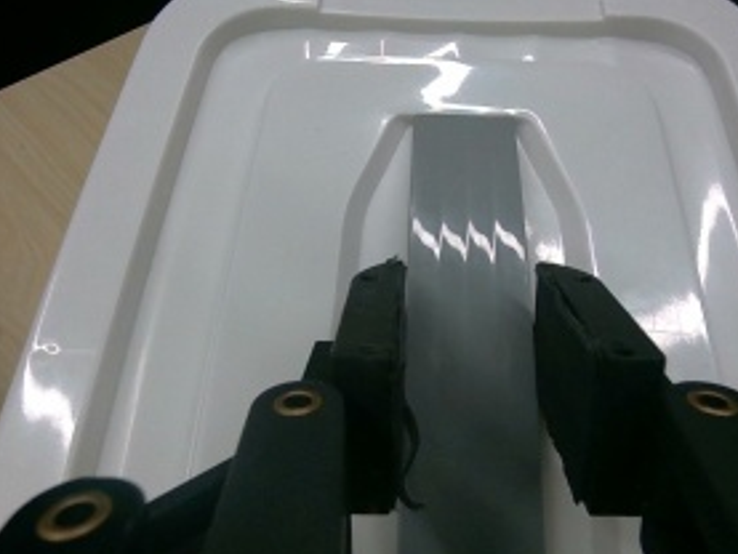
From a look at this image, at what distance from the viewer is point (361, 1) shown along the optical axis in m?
0.16

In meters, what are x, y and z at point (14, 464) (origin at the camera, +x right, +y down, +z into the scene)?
(-0.052, 0.028, 0.091)

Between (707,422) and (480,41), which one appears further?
(480,41)

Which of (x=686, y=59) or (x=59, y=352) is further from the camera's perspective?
(x=686, y=59)

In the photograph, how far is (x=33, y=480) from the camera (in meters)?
0.09

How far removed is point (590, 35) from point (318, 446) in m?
0.14

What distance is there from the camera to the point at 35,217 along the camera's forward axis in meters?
0.43

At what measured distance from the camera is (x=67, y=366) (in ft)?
0.32

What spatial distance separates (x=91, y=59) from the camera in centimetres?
55.3

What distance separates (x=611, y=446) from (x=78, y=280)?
3.56 inches

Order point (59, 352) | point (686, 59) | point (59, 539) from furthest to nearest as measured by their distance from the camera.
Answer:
point (686, 59) > point (59, 352) > point (59, 539)

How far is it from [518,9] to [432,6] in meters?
0.02

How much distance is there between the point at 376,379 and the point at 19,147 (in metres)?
0.51

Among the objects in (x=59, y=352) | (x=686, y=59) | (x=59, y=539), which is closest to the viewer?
(x=59, y=539)

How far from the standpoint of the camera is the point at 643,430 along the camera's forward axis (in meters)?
0.07

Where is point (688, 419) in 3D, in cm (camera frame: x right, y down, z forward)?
(3.6, 1.6, 6.2)

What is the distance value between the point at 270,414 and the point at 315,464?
0.035 feet

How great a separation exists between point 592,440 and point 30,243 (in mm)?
436

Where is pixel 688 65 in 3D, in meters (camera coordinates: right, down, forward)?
(0.086, -0.057, 0.147)

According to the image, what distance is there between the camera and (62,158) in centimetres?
47.1

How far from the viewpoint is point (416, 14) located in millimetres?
154

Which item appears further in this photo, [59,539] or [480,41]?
[480,41]

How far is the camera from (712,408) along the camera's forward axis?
64 mm
